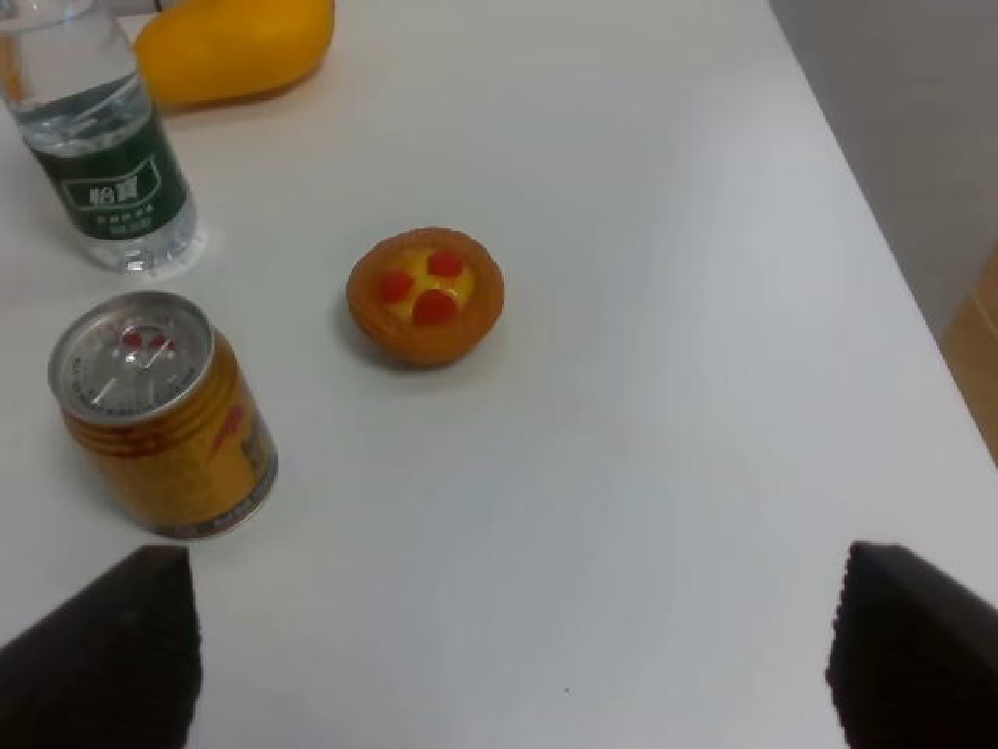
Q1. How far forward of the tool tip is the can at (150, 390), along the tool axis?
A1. roughly 21cm

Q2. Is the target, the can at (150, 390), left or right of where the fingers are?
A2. left

